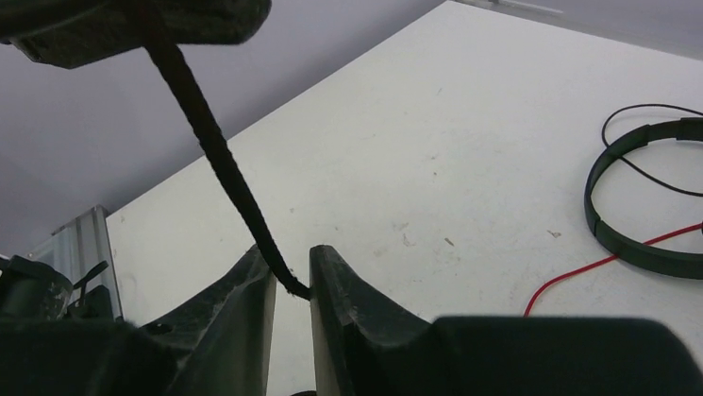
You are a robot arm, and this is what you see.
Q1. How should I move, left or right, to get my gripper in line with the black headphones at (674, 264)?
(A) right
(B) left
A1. A

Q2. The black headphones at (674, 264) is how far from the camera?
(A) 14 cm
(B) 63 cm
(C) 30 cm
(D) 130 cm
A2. C

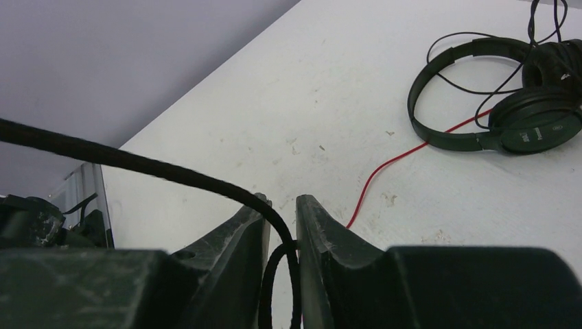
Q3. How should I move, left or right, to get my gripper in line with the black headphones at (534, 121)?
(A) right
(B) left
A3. A

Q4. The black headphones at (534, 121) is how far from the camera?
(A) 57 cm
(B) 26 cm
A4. B

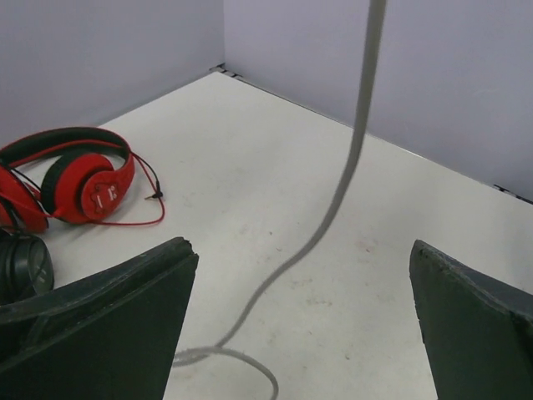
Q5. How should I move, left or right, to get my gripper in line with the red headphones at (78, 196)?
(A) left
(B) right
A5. A

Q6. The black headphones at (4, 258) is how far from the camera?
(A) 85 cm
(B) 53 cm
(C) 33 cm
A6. C

